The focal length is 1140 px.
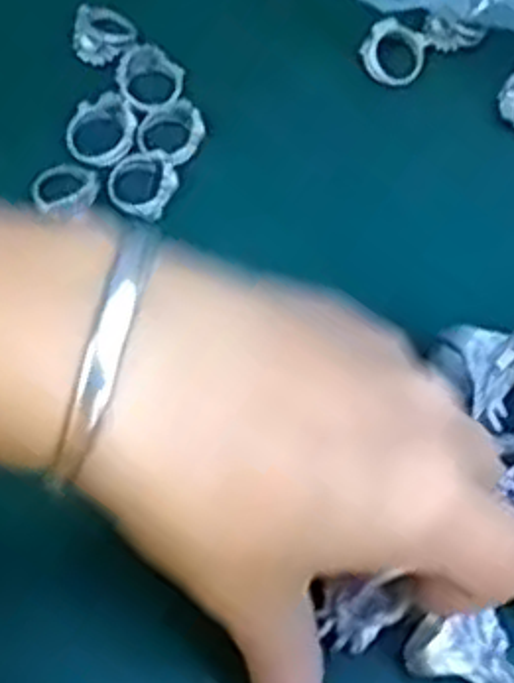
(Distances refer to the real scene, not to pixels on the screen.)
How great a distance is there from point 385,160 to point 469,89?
39mm

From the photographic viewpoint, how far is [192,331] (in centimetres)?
22.4

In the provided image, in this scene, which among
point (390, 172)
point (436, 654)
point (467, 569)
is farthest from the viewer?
point (390, 172)

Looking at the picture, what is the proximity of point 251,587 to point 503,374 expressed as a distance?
0.13 metres

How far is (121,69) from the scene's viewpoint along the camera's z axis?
40.0cm

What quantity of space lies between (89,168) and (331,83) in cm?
8.9

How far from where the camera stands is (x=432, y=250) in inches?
15.62

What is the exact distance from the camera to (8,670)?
12.19 inches

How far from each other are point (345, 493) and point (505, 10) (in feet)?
0.68

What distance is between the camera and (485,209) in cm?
39.9

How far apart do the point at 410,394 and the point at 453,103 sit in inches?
7.18

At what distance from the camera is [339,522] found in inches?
9.14

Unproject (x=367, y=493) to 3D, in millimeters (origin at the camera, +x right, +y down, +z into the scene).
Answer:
(23, 31, 233)

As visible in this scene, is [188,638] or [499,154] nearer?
[188,638]

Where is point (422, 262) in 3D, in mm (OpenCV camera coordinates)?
(56, -26, 396)

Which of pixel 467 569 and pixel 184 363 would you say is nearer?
pixel 184 363

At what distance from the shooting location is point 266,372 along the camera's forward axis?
0.744ft

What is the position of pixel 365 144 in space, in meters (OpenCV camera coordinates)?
(0.037, -0.066, 0.398)

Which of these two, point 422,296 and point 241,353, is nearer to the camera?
point 241,353

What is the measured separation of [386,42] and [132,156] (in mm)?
97

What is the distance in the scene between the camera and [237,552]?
0.23 metres

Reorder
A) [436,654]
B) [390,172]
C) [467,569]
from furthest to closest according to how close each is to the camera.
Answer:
[390,172], [436,654], [467,569]

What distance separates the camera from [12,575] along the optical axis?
0.32m
